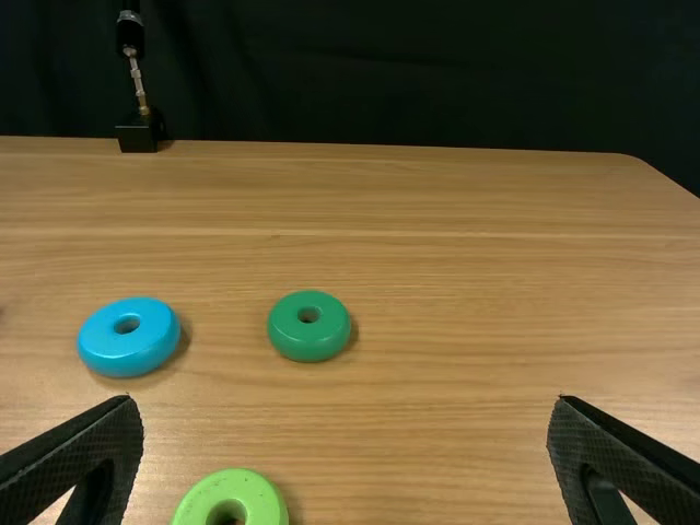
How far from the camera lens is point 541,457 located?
24.1cm

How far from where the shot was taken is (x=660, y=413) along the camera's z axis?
0.268 m

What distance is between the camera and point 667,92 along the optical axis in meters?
0.636

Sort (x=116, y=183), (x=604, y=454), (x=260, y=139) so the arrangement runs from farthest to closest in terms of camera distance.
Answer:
(x=260, y=139), (x=116, y=183), (x=604, y=454)

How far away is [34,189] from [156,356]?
323 millimetres

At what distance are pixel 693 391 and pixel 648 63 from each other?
54.7cm

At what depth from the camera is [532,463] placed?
23.7 centimetres

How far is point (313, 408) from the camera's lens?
0.259m

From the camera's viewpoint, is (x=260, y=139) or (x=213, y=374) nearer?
(x=213, y=374)

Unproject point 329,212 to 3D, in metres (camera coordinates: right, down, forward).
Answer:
(-0.014, -0.055, 0.449)

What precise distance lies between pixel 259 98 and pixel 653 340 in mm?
597

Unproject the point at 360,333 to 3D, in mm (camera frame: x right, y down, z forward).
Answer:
(13, 50, 312)

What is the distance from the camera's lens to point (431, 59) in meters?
0.625

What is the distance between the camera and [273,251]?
389 millimetres

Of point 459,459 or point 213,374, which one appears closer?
point 459,459

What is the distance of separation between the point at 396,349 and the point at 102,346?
19.3 cm

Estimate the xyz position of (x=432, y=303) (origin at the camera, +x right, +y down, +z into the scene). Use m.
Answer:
(0.072, 0.031, 0.341)

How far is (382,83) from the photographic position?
2.120 ft

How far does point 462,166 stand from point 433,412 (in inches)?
15.19

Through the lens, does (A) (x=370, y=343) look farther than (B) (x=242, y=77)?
No

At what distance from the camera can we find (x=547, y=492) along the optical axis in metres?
0.225

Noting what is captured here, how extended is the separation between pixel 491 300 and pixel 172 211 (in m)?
0.322

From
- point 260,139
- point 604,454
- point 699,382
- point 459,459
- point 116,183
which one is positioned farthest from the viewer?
point 260,139
